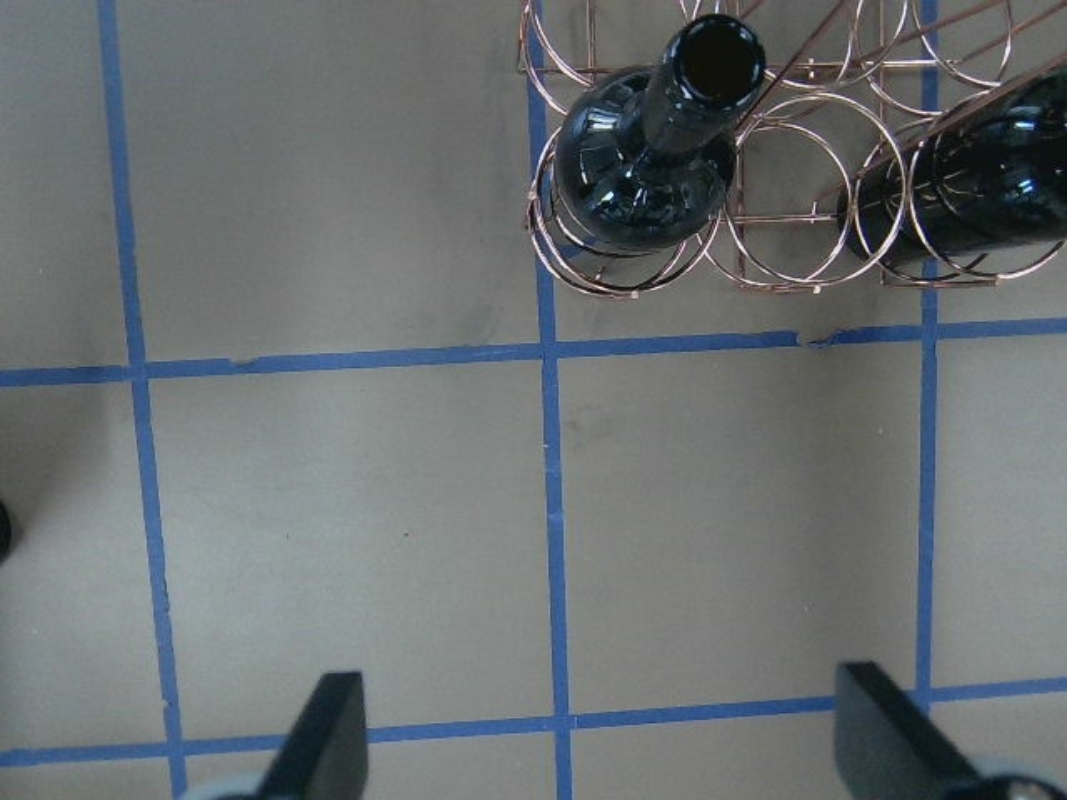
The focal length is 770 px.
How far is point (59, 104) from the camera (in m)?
0.439
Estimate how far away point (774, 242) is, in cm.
46.8
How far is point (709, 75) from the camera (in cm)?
20.6
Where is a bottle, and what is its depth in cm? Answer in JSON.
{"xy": [642, 170], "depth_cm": 27.9}
